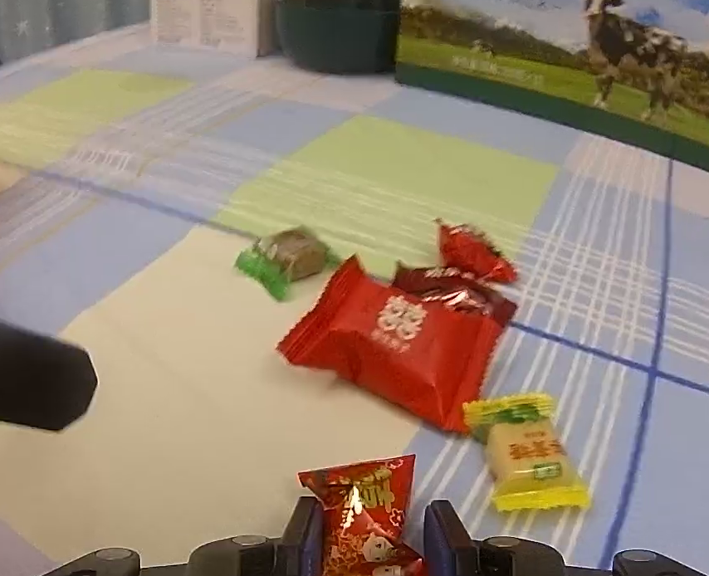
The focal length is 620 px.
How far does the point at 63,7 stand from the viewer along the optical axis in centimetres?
100.5

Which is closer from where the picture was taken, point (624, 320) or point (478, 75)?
point (624, 320)

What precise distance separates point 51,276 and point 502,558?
24.7cm

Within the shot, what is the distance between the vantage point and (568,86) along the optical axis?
440mm

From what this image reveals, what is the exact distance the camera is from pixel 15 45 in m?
1.06

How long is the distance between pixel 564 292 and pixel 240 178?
7.39 inches

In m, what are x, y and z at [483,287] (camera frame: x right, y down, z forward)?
(0.053, -0.001, 0.251)

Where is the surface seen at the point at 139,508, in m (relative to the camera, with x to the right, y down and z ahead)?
(-0.066, 0.065, 0.172)

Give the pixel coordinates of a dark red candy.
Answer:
(455,290)

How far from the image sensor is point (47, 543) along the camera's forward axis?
0.16 meters

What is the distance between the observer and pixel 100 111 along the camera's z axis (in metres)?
0.44

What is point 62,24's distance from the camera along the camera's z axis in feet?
3.36

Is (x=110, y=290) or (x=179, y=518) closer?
(x=179, y=518)

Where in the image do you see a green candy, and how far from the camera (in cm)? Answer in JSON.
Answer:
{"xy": [289, 257], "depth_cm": 26.3}

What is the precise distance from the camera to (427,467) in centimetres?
18.9

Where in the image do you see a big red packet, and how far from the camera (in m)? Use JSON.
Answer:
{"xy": [401, 344], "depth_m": 0.202}

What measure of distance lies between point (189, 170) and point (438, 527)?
11.49 inches

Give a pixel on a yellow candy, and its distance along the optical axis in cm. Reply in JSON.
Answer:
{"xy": [530, 452], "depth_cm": 18.0}

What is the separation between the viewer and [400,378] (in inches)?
7.85

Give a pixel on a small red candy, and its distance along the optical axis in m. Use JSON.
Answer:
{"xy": [368, 544], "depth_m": 0.132}

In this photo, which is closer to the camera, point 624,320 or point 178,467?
point 178,467

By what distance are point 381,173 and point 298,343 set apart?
0.576ft
